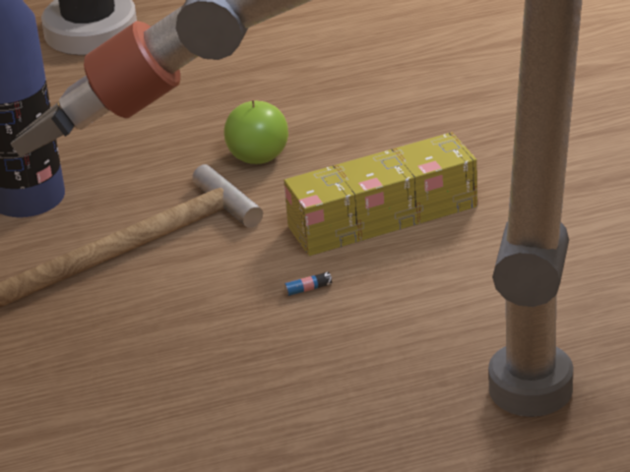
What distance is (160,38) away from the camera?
1.76m

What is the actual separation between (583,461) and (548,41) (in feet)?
1.39

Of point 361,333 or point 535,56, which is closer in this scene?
point 535,56

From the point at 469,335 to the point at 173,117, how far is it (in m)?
0.56

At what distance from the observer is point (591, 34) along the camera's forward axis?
2426 mm

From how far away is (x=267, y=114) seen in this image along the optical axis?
7.209ft

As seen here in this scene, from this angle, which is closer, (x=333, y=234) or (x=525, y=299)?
(x=525, y=299)

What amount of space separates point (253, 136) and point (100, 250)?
0.24m

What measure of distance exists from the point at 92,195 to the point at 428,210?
39.9 cm

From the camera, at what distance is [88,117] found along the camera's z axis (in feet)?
5.87

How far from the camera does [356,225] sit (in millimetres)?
2081

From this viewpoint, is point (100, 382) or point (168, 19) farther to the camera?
point (100, 382)

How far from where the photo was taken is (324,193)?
2.06 metres

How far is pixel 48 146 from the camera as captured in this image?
2.15 m

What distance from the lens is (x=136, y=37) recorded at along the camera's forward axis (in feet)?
5.77

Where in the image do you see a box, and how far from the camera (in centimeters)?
[381, 193], 206.9 centimeters

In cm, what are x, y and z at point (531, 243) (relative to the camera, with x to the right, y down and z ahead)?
(19.9, 0.7, 173.6)

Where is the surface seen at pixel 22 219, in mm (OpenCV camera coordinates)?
(-337, -19, 2172)
